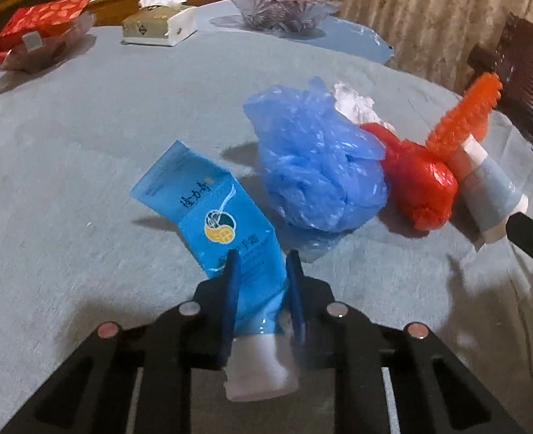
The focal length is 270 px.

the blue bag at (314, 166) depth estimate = 12.6 centimetres
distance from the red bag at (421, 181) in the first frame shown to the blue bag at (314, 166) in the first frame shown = 7.3 centimetres
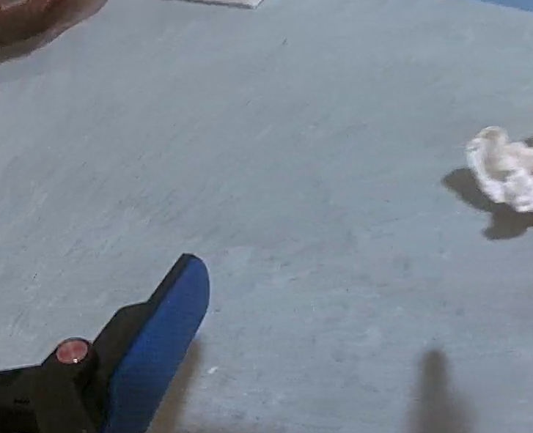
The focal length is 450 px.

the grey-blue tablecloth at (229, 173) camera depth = 25.0 centimetres
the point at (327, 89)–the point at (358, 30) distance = 9.9 centimetres
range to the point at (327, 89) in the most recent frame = 29.9 centimetres
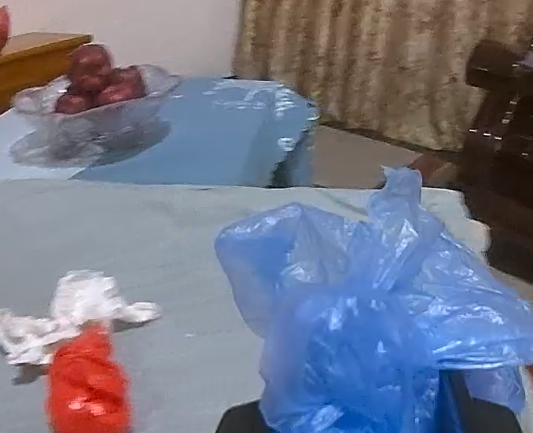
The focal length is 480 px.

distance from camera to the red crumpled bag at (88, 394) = 25.8 centimetres
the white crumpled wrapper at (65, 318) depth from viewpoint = 32.6 centimetres
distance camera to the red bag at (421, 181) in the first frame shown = 14.3 centimetres
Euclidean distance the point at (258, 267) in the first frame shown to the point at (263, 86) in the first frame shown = 23.0 centimetres
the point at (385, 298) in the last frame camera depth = 10.5 centimetres
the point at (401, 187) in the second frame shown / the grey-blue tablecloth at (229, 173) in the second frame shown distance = 9.3 centimetres
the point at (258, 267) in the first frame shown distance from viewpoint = 12.0 centimetres
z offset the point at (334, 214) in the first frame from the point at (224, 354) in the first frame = 6.2 centimetres
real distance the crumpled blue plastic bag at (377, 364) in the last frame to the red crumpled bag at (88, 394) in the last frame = 21.9 centimetres
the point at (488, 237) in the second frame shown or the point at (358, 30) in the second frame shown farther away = The point at (358, 30) in the second frame shown
